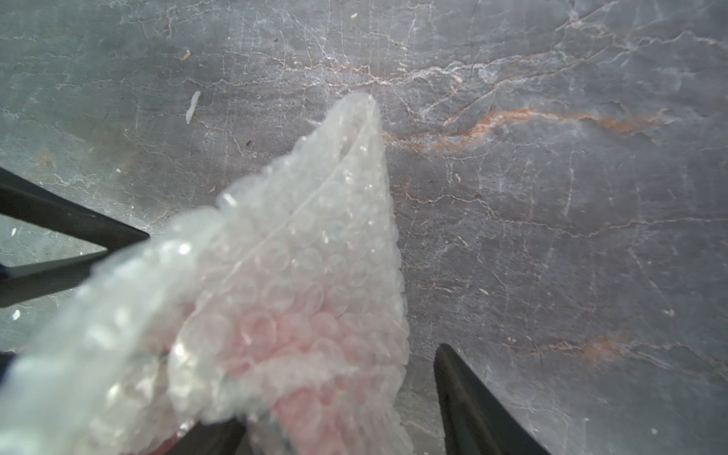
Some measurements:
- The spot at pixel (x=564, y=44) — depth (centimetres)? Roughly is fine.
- That's 14 centimetres.
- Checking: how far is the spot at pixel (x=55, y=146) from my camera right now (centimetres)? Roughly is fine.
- The camera is 22 centimetres from the spot at pixel (x=55, y=146).
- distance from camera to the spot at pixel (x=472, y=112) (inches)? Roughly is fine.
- About 6 inches from the camera.
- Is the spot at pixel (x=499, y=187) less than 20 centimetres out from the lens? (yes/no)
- Yes.
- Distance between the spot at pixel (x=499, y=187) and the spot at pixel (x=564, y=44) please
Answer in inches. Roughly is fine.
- Straight line: 3 inches.
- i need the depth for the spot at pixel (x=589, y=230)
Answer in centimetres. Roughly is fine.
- Looks like 13 centimetres.
